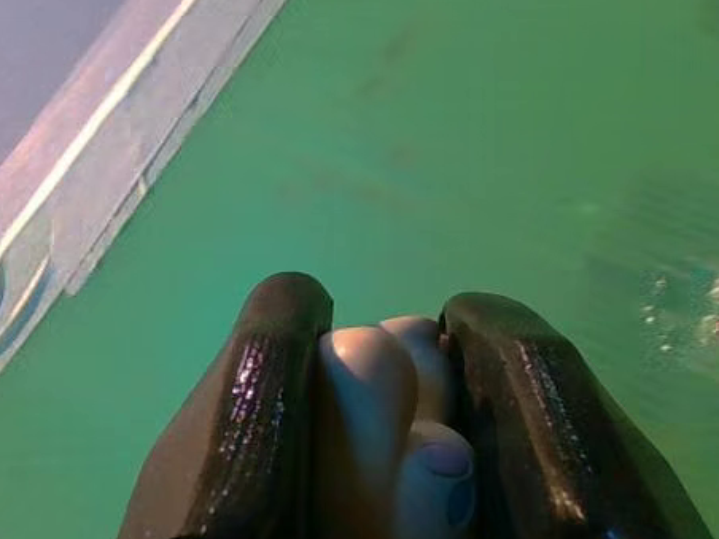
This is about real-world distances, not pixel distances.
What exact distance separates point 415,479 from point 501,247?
8.8cm

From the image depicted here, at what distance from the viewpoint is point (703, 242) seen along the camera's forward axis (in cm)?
14.4

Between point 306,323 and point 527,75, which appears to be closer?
point 306,323

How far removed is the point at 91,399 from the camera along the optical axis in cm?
15.8

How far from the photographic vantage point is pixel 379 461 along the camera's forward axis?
0.238 ft

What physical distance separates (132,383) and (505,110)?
11.5 cm

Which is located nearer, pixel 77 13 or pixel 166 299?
pixel 166 299

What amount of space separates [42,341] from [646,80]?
0.17m

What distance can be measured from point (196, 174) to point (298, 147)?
1.15 inches

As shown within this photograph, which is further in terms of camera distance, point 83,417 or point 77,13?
point 77,13

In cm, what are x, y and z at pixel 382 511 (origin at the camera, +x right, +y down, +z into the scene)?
(0.3, 2.7, 7.1)

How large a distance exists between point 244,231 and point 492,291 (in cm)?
6.4

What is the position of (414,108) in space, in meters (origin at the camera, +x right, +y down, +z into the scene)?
(0.014, -0.042, 0.167)

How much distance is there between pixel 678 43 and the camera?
0.16 m

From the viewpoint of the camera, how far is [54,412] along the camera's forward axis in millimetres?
158

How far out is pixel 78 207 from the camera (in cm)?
17.8

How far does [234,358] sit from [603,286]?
0.10 metres

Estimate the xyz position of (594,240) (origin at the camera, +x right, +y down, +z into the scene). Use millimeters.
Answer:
(54, -7, 148)

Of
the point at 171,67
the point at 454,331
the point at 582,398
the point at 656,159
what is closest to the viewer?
the point at 582,398

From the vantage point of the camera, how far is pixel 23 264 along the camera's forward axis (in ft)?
0.57

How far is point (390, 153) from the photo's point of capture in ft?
0.54

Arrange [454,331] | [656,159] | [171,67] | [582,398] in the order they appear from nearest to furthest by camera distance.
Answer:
1. [582,398]
2. [454,331]
3. [656,159]
4. [171,67]

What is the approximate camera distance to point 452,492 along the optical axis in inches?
2.87
